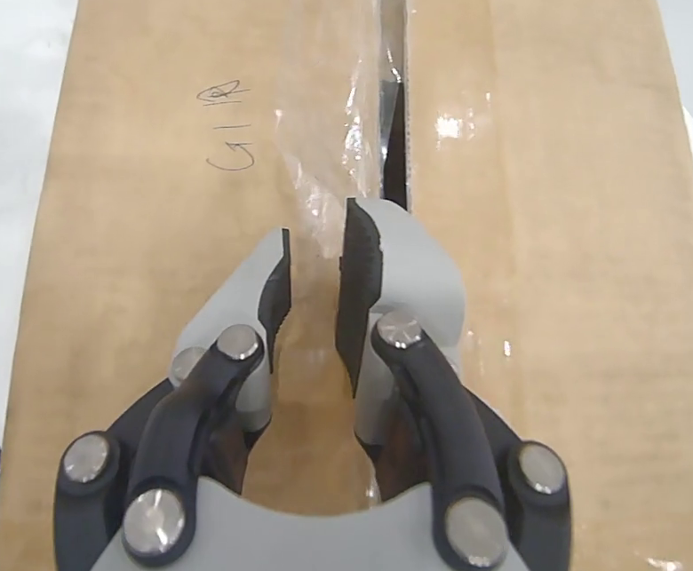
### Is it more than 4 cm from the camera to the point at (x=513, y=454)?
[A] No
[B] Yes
[B]

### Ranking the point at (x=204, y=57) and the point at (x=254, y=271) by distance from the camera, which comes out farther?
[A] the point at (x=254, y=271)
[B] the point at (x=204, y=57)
[B]

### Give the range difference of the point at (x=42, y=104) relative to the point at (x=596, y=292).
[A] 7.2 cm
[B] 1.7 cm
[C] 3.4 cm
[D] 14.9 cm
[D]

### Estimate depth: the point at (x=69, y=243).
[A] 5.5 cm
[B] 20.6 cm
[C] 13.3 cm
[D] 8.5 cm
[C]

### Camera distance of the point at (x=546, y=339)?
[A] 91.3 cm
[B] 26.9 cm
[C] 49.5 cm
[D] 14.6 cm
[D]

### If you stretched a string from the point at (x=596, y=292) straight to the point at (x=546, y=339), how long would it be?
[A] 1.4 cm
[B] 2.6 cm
[B]

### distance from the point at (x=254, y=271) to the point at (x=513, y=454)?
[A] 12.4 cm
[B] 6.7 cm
[B]

